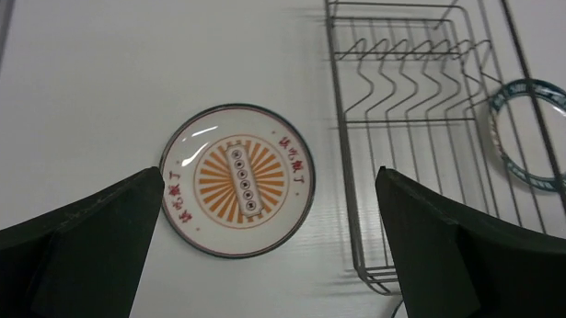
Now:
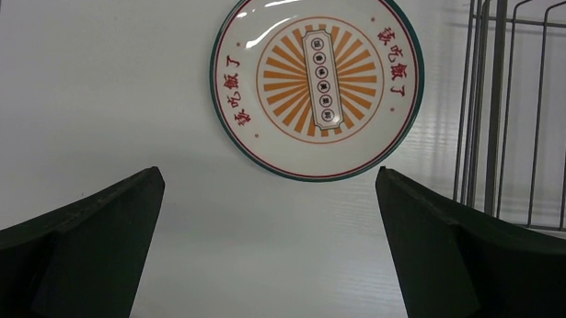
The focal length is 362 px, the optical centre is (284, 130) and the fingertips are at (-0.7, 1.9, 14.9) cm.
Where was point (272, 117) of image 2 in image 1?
[209, 213]
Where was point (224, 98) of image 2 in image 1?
[169, 204]
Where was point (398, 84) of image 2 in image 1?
[298, 174]
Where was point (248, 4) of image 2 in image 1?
[182, 133]
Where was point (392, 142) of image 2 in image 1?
[301, 217]
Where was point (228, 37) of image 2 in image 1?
[169, 158]
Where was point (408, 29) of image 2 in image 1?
[298, 136]
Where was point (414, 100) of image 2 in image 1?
[311, 184]
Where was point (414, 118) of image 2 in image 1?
[313, 197]
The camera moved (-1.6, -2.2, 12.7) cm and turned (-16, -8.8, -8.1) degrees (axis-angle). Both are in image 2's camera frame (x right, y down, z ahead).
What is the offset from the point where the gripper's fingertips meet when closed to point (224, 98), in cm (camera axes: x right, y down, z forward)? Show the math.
Same point in image 1: (169, 204)
Lens distortion: small
Corrected for the turn = (169, 204) rotated by (16, 8.8, 8.1) degrees = (227, 89)
Disparity in y = 89 - 98 = -9 px, too small to triangulate
Depth by eye ~ 34.1 cm
Right of the camera = (x - centre x) * depth / focal length = (224 - 284) * 34.1 / 362 = -5.7 cm
Down from the camera = (y - centre y) * depth / focal length = (98 - 130) * 34.1 / 362 = -3.0 cm
From the fingertips = (right, down, depth) - fingertips = (-5.7, -3.0, 34.1) - (-0.7, 1.9, 14.9) = (-5.0, -4.9, 19.2) cm
Would closing now pinch that exact spot? no
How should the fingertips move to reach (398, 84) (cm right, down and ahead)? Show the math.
Same point in image 1: (298, 174)
Lens distortion: small
Corrected for the turn = (298, 174) rotated by (16, 8.8, 8.1) degrees = (356, 78)
Disparity in x = 356 - 398 = -42 px
Pixels from centre = 356 - 284 = 72 px
Depth = (focal length * move right - pixels from centre * move ahead) / disparity = (362 * (-1.6) - 72 * 12.7) / (-42) = (-579.2 - 914.4) / (-42) = -1493.6 / (-42) = 35.6 cm
Right of the camera = (x - centre x) * depth / focal length = (398 - 284) * 35.6 / 362 = 11.2 cm
Down from the camera = (y - centre y) * depth / focal length = (84 - 130) * 35.6 / 362 = -4.5 cm
From the fingertips = (right, down, depth) - fingertips = (11.2, -4.5, 35.6) - (-0.7, 1.9, 14.9) = (11.9, -6.4, 20.7) cm
Would closing now pinch that exact spot? no
